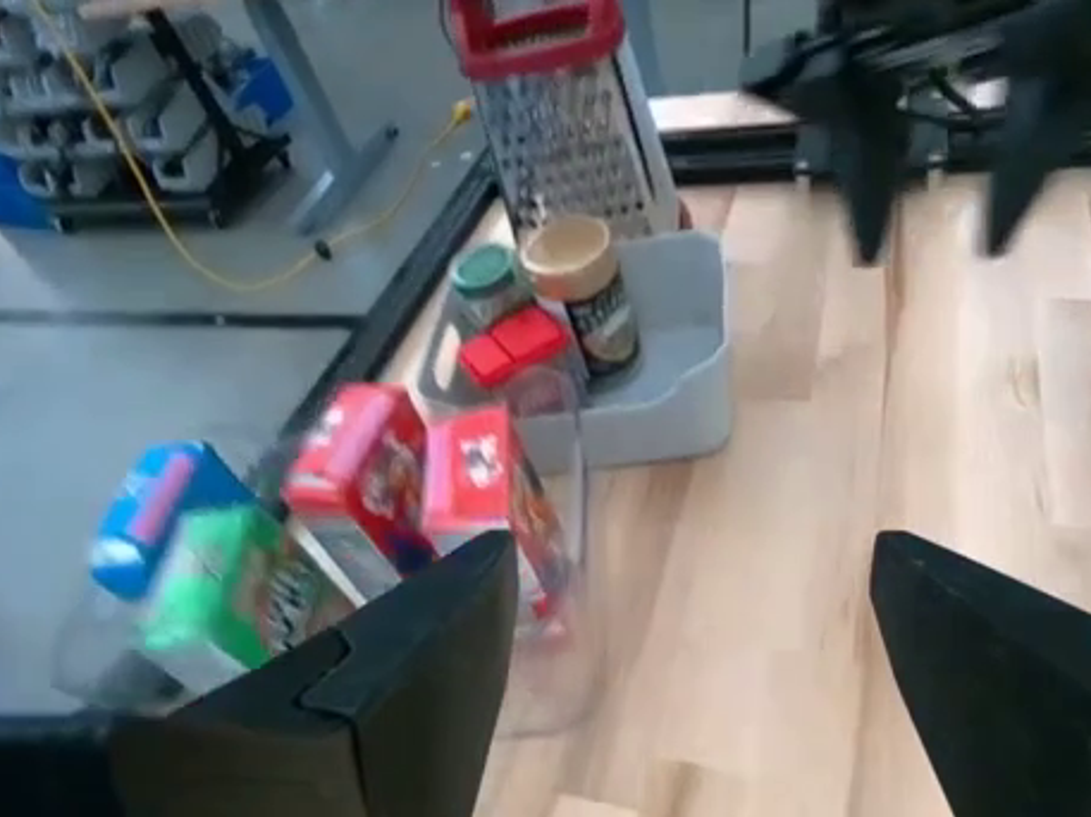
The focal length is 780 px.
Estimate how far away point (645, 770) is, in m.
0.373
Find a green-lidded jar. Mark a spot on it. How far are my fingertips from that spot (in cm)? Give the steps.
Where the fingertips would meet: pixel (701, 573), depth ~ 11.0 cm
Green-lidded jar: pixel (488, 285), depth ~ 49.2 cm
Ahead = object depth - fingertip depth = 49.2 - 11.0 = 38.2 cm
Right of the fingertips ~ -10.0 cm
Down from the fingertips ~ -11.6 cm
Total distance = sqrt(ahead**2 + right**2 + down**2) = sqrt(38.2**2 + (-10.0)**2 + (-11.6)**2) = 41.2 cm
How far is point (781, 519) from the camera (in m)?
0.454
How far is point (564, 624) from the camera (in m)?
0.423
